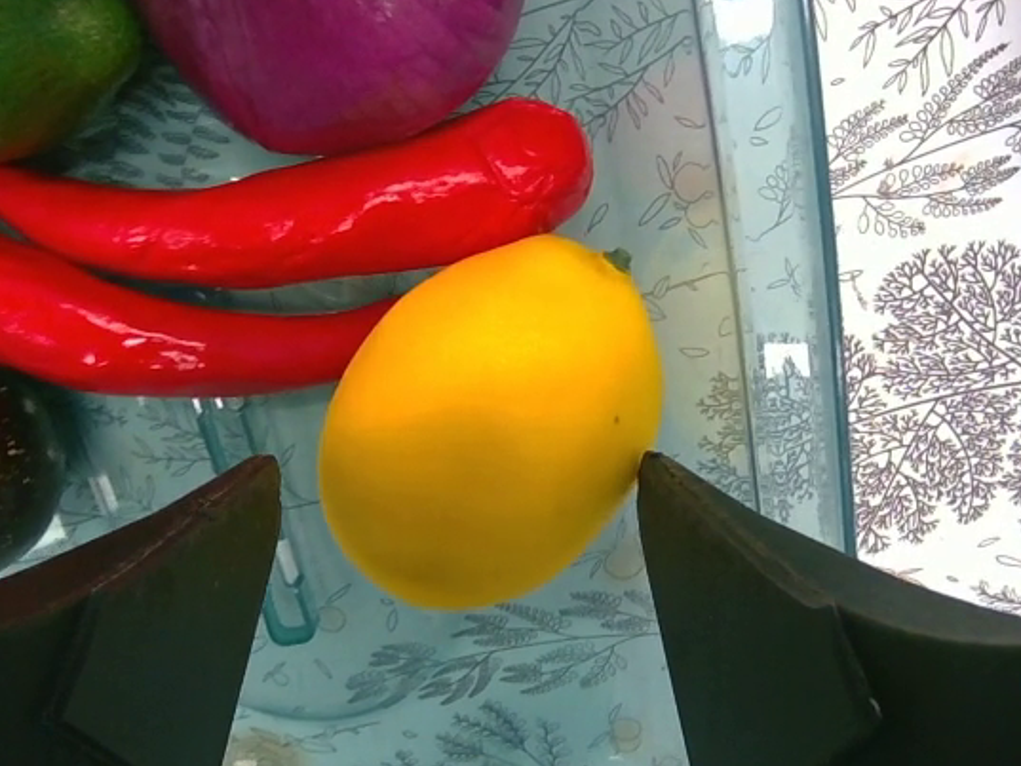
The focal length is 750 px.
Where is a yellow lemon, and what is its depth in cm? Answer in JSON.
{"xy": [491, 426], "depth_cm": 13.6}
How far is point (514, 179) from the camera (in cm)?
14.8
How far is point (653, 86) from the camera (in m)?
0.174
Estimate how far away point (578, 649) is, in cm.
22.3
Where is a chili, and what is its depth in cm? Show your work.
Pixel: (428, 200)
Opposite edges: (30, 238), (592, 168)
Apparent span = sqrt((592 - 30)**2 + (238 - 168)**2) = 566 px
Real span ~ 12.1 cm
Distance = focal length * real span / apparent span = 750 * 12.1 / 566 = 16.0 cm
